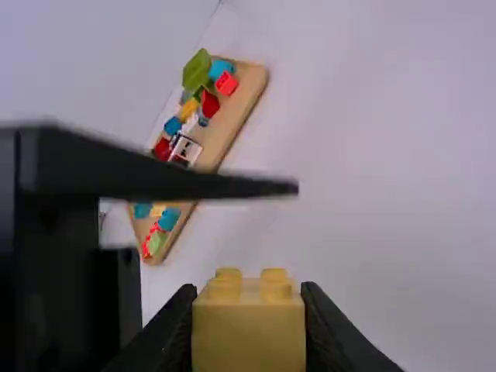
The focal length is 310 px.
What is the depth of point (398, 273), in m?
0.233
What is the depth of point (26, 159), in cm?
8.0
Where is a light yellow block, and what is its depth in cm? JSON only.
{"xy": [249, 319], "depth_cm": 8.1}
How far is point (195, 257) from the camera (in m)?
0.438
